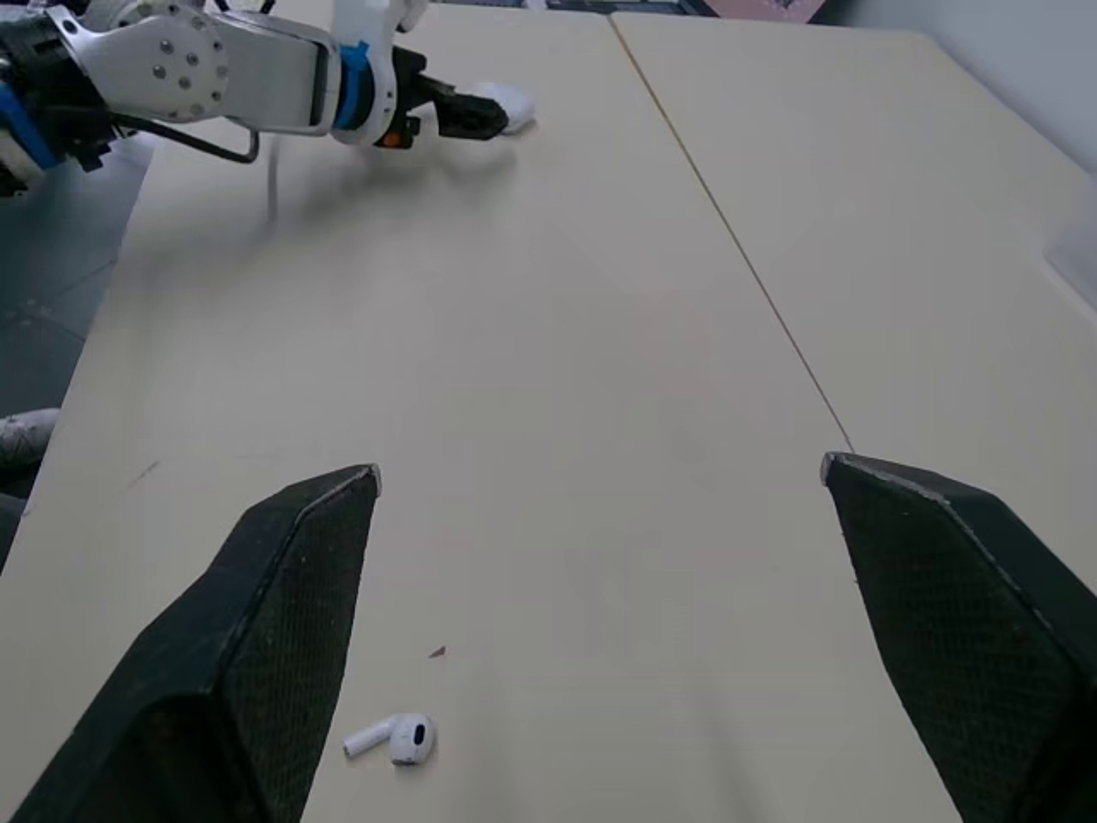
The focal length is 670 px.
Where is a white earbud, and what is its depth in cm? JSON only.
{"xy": [413, 732], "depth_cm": 23.3}
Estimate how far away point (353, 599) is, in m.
0.093
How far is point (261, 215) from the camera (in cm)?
41.0
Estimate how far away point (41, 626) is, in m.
0.246
